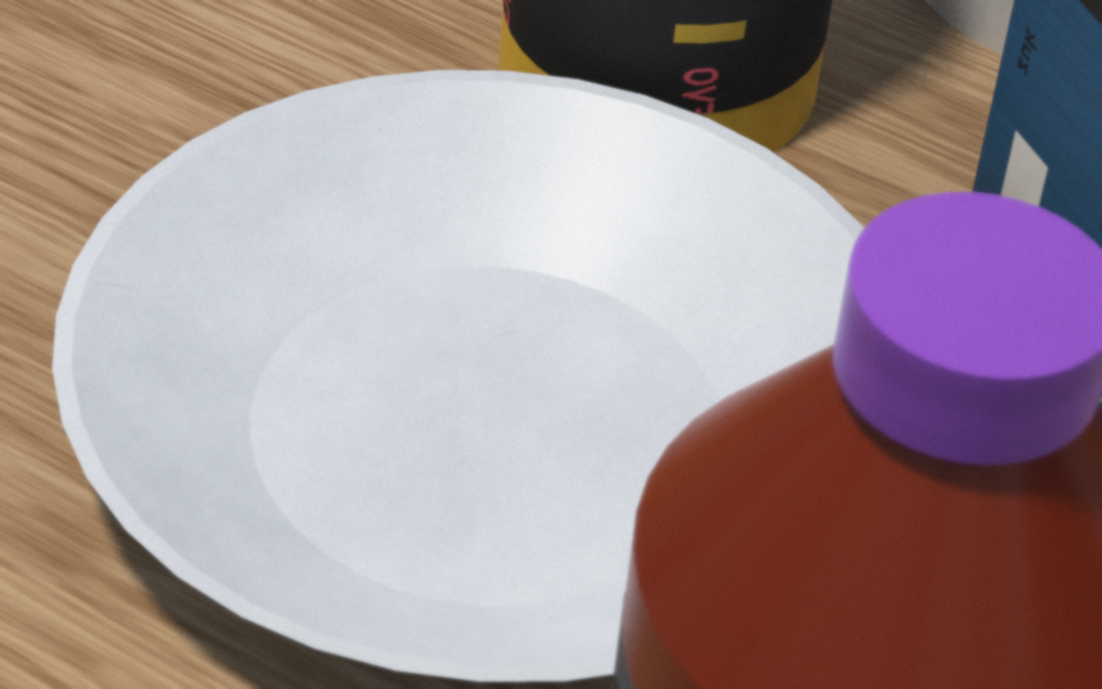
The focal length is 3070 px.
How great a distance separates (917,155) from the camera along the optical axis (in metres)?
0.582

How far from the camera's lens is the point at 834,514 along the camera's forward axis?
0.340 meters

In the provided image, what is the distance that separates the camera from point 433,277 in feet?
1.776

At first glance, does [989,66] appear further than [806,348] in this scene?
Yes

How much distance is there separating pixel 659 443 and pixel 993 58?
13.4 cm

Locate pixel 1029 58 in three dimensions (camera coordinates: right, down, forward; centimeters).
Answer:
(8.0, -4.8, 51.6)

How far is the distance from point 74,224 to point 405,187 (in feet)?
0.197

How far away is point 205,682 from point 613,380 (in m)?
0.093

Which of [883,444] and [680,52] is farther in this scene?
[680,52]

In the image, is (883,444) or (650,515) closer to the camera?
(883,444)

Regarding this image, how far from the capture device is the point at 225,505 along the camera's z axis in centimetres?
49.1

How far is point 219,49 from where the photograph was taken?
0.590 metres

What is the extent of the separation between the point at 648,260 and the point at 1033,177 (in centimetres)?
6.9

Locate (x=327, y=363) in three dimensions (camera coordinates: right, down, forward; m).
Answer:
(-0.038, 0.003, 0.524)

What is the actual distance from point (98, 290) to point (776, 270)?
0.117 metres

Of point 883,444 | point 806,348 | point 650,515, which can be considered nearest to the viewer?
point 883,444

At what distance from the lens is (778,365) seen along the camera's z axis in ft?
1.715

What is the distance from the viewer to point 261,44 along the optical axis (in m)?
0.592

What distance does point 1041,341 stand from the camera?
0.328 metres

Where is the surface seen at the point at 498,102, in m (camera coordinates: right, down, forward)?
(-0.010, -0.044, 0.551)

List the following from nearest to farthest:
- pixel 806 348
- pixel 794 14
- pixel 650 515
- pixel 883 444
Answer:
pixel 883 444
pixel 650 515
pixel 806 348
pixel 794 14

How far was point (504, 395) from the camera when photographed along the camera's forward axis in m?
0.521

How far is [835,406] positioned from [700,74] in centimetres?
21.9
